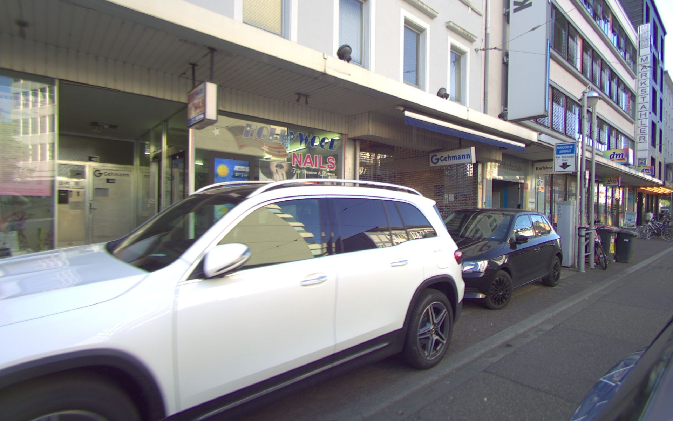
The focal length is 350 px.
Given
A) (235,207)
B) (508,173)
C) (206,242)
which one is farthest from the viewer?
(508,173)

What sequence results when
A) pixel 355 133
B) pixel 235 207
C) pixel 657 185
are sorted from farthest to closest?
1. pixel 657 185
2. pixel 355 133
3. pixel 235 207

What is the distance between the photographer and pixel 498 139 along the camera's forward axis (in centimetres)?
940

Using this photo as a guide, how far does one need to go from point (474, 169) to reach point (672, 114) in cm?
4710

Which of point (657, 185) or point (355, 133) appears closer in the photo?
point (355, 133)

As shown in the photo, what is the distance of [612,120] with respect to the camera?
23.1 m

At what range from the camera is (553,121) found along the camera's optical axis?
16.3 m

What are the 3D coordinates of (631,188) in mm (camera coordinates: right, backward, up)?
(23538, -27358, 1372)

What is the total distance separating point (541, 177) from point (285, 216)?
16424 mm

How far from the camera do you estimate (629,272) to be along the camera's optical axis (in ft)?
27.1

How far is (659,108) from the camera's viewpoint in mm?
35126

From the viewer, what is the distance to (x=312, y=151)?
9.22 meters

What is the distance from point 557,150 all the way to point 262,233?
349 inches

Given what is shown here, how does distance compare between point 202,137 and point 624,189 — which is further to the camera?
point 624,189

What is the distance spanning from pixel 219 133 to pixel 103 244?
3.92 meters

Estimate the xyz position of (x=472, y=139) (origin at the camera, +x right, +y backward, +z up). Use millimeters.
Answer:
(4228, -10466, 1930)

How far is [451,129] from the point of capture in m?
7.97

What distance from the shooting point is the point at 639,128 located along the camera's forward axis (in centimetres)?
2944

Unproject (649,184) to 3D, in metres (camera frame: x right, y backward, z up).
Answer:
(27.02, -29.59, 1.85)

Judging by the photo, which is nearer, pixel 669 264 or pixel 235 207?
pixel 235 207

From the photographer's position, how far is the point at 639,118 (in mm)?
28470

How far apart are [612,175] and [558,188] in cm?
727

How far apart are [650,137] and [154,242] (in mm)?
38675
